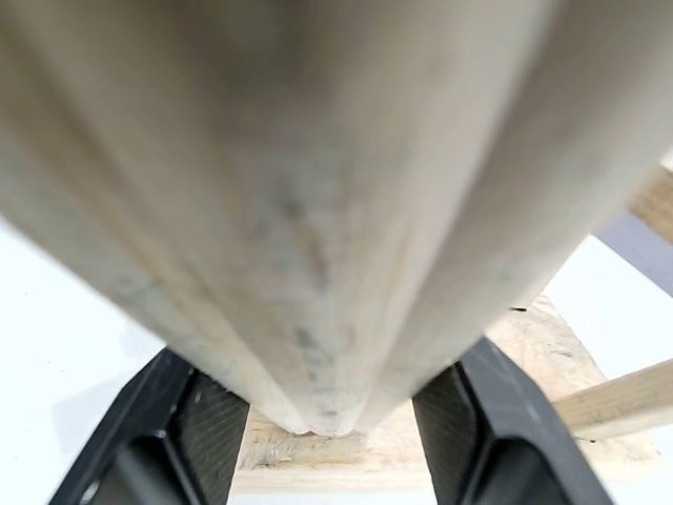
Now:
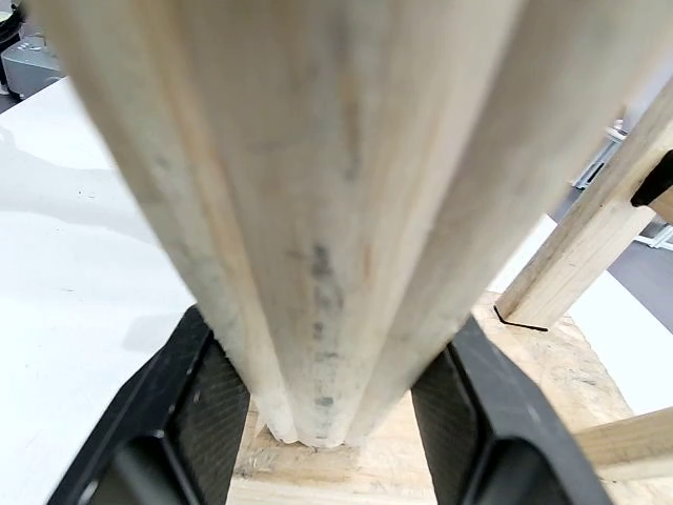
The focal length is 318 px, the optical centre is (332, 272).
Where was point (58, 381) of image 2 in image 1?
[60, 455]
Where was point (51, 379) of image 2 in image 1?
[52, 454]
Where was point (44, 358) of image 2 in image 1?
[40, 433]
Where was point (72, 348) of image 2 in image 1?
[67, 417]
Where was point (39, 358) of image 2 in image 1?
[35, 434]
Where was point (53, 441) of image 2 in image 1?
out of view
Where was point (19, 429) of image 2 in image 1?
out of view
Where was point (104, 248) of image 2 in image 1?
[80, 299]
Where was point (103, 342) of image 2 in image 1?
[98, 403]
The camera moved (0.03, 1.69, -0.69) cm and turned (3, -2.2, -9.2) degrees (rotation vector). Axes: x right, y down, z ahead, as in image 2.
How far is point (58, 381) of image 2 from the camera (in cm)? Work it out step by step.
In image 1: (60, 455)
Lens distortion: small
Without the rotation = (60, 455) rotated by (-3, 2.2, 9.2) degrees = (47, 426)
Disparity in y = 426 − 381 = 45 px
Pixels from centre = 426 − 272 = 154 px
Depth = (focal length × move down − pixels from centre × move ahead) / disparity = (318 × 1.69 − 154 × (-0.69)) / 45 = (537.42 − (-106.26)) / 45 = 643.68 / 45 = 14.3 cm
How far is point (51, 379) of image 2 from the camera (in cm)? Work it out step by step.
In image 1: (52, 454)
Lens distortion: small
Without the rotation = (52, 454) rotated by (-3, 2.2, 9.2) degrees = (39, 423)
Disparity in y = 423 − 379 = 44 px
Pixels from centre = 423 − 272 = 151 px
Depth = (focal length × move down − pixels from centre × move ahead) / disparity = (318 × 1.69 − 151 × (-0.69)) / 44 = (537.42 − (-104.19)) / 44 = 641.61 / 44 = 14.6 cm
